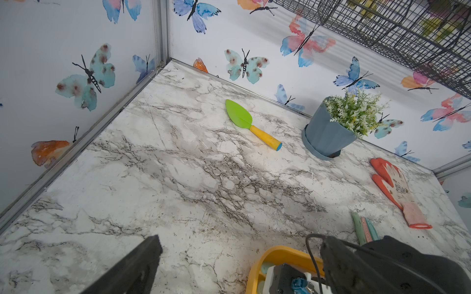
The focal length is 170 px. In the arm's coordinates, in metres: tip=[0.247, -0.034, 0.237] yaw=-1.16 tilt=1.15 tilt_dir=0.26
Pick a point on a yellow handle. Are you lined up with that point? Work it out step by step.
Yellow handle: at (272, 142)
Where the gripper would land if it went straight down: (195, 270)
Error right in the picture ≈ 0.162 m
Error up in the picture ≈ 0.267 m
Picture right, in the arm's axes = (cos(yaw), sin(yaw)) = (cos(-1.16), sin(-1.16)) = (0.399, -0.917)
Picture up, in the arm's axes = (-sin(yaw), cos(yaw)) = (0.917, 0.399)
Move = error right · picture right + error up · picture up = 0.162 · (0.399, -0.917) + 0.267 · (0.917, 0.399) = (0.309, -0.042) m
Target = tip + move = (0.247, -0.034) + (0.309, -0.042) = (0.556, -0.076) m
Length of the move = √(0.309² + (-0.042)²) = 0.312 m
Lined up (within 0.02 m)? 0.312 ≥ 0.02, so no
